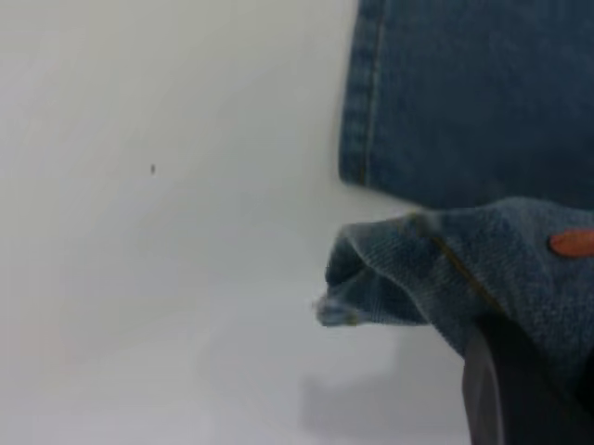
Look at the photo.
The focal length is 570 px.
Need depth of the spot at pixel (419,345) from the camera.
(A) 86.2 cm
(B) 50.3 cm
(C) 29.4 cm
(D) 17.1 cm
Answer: C
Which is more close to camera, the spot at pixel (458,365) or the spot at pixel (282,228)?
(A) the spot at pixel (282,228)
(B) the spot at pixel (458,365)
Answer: B
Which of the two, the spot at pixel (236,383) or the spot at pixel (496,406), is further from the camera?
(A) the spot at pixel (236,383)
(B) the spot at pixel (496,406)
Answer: A
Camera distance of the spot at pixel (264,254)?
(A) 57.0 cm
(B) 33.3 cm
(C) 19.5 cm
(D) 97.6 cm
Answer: B
